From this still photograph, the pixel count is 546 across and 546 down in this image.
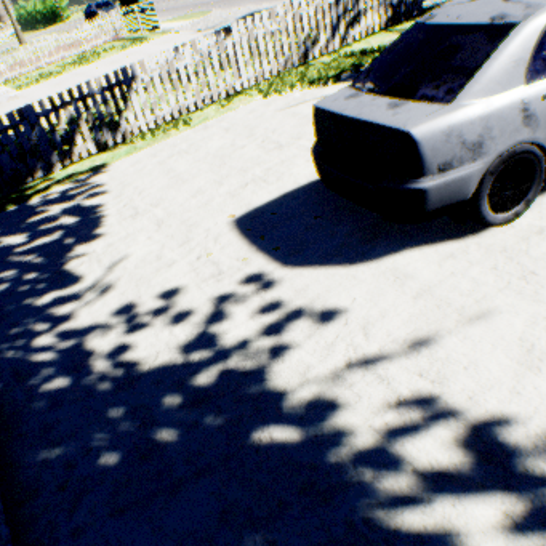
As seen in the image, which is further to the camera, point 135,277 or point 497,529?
point 135,277

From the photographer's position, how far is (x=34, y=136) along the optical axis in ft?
31.4

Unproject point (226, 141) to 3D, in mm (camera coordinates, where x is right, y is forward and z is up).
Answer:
(-865, 9133, 2192)

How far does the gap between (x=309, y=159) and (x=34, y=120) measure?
5.48 m

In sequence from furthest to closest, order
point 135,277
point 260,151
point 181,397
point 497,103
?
point 260,151
point 135,277
point 497,103
point 181,397

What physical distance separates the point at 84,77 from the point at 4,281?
54.6 feet

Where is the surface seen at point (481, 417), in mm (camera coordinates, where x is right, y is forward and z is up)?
(1247, 3248, -900)

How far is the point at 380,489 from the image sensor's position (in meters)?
2.91

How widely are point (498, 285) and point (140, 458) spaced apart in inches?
121

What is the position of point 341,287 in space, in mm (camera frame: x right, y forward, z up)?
(580, 4724, -157)

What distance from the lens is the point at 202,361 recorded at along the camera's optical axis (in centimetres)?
419

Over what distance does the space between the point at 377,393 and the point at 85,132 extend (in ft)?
28.5

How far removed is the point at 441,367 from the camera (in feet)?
12.0

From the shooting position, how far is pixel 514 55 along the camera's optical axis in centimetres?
458

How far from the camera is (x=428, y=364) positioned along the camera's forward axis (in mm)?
3714

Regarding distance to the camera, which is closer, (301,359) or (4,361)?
(301,359)

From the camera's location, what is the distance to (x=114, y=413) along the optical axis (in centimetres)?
382

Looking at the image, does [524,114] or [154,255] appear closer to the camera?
[524,114]

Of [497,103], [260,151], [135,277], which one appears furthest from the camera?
[260,151]

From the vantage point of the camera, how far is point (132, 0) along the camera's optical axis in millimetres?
55539

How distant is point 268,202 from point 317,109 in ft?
4.78

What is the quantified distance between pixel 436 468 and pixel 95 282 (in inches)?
166

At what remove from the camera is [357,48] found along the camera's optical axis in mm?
12620
